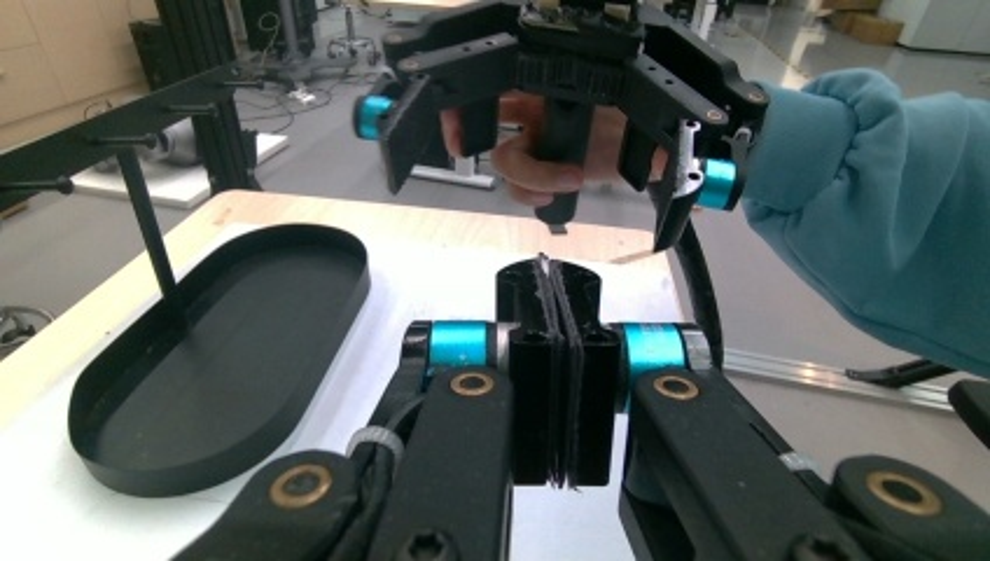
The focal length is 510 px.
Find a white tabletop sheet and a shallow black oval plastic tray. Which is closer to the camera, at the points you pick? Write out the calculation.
White tabletop sheet: pixel (33, 517), depth ≈ 30.3 cm
Shallow black oval plastic tray: pixel (176, 431), depth ≈ 35.8 cm
Comparison: 30.3 < 35.8
Answer: white tabletop sheet
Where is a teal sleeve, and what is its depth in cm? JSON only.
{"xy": [872, 197], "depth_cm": 25.7}
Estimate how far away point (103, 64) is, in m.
2.569
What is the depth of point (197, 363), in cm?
41.1
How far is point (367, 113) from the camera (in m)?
0.176
